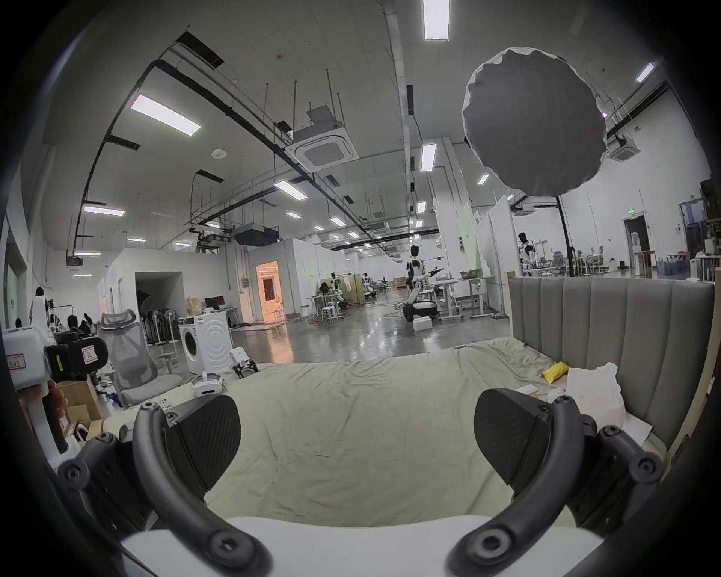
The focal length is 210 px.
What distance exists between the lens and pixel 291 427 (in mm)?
616

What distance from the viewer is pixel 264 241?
7409mm

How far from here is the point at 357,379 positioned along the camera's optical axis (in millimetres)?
981

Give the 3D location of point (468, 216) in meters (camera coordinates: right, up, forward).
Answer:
(2.119, 1.426, 3.693)

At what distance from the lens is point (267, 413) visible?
720 millimetres

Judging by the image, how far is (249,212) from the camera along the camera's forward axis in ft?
23.317

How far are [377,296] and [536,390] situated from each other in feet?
23.172

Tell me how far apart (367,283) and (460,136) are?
600.9 centimetres

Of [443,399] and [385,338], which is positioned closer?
[443,399]

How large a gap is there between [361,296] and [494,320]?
4918 mm

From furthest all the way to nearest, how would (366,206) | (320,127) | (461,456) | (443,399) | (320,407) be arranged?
(366,206)
(320,127)
(320,407)
(443,399)
(461,456)

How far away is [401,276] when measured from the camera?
7580 millimetres

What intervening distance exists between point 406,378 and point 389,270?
22.570 feet

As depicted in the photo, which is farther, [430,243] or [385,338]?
[430,243]

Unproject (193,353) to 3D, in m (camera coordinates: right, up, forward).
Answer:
(-2.347, -0.905, 2.323)

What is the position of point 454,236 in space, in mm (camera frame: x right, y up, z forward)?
(2722, 1523, 5702)

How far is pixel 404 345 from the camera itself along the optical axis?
2.958 metres

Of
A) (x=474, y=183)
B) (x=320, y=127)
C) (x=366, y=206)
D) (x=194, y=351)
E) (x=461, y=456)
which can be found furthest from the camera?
(x=366, y=206)

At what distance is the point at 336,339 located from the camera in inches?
158.05

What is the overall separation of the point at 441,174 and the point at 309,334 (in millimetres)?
5998

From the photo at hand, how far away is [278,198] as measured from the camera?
719.4cm

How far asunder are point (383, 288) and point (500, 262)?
476.7cm

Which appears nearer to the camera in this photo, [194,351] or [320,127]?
[194,351]
